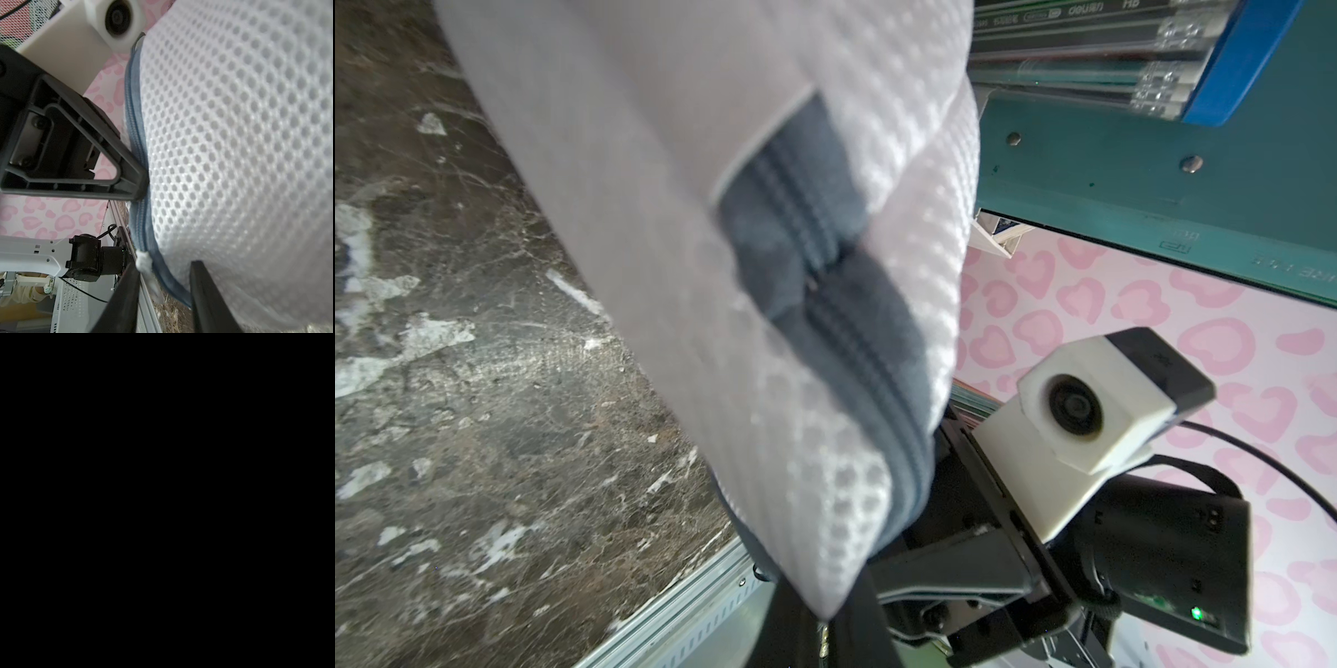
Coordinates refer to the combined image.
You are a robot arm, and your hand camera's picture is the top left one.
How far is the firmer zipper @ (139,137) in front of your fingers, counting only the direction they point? Estimated 0.9 inches.
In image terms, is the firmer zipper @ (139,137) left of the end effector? yes
